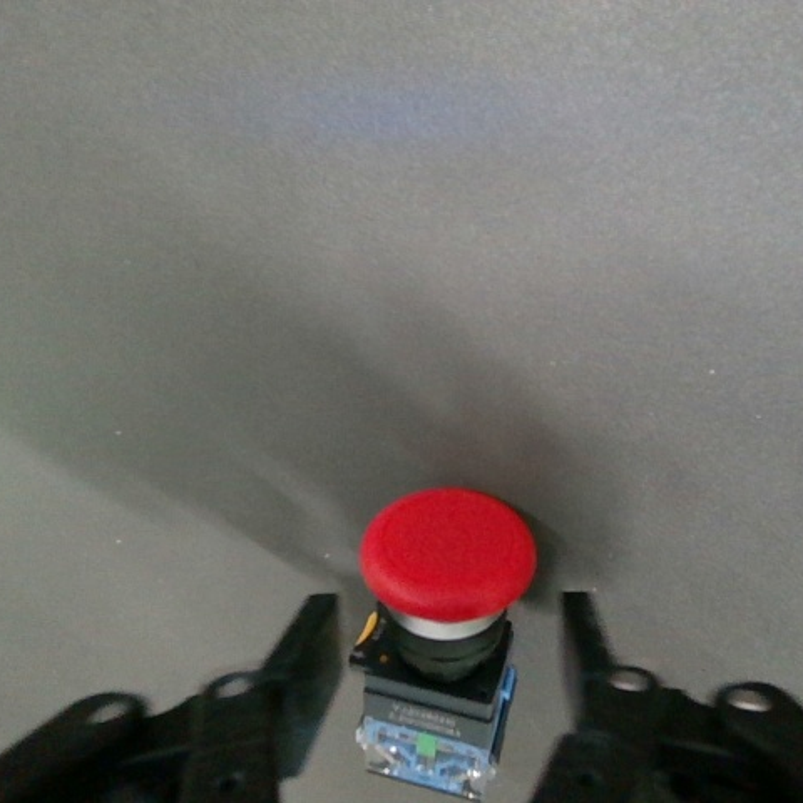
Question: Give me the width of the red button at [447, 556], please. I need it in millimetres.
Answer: about 38 mm

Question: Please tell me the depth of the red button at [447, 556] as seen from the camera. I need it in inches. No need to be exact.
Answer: about 5 in

